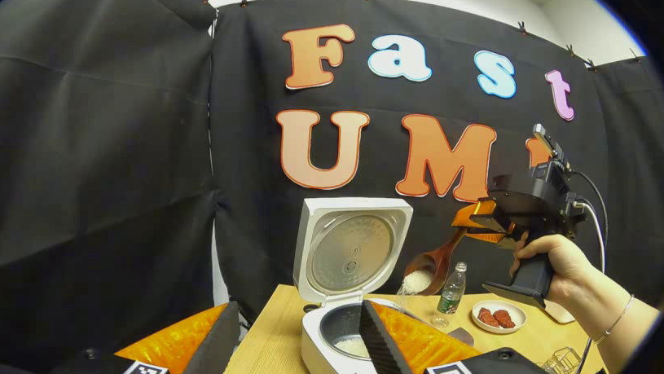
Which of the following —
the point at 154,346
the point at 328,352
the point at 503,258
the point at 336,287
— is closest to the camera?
the point at 154,346

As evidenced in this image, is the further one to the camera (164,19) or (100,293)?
(164,19)

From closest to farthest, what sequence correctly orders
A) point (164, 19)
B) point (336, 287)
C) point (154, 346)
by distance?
1. point (154, 346)
2. point (336, 287)
3. point (164, 19)

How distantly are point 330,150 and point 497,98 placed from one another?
2.264ft

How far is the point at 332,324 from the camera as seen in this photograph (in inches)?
17.98

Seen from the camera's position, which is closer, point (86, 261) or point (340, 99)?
point (86, 261)

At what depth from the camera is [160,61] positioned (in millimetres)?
595

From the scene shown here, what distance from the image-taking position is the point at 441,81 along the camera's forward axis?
817 mm

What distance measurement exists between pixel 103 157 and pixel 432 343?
2.246 ft

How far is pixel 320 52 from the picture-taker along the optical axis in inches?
34.03

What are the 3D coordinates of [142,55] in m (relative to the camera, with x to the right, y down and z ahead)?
(-0.523, -0.451, 0.511)

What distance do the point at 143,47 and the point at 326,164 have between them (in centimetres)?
74.1

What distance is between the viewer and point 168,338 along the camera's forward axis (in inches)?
3.17

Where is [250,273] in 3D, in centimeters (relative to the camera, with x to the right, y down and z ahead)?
(-33.1, 40.7, 98.5)

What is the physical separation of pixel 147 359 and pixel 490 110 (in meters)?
1.067

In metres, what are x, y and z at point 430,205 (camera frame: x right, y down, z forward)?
(0.335, 0.068, 0.836)

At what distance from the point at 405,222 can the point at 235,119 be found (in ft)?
2.492

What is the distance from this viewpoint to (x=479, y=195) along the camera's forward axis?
811mm

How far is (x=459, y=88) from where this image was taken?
2.653ft

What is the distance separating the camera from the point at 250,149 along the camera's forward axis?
36.70 inches

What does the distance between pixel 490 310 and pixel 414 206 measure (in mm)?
481

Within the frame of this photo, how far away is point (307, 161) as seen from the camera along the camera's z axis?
88.5 centimetres
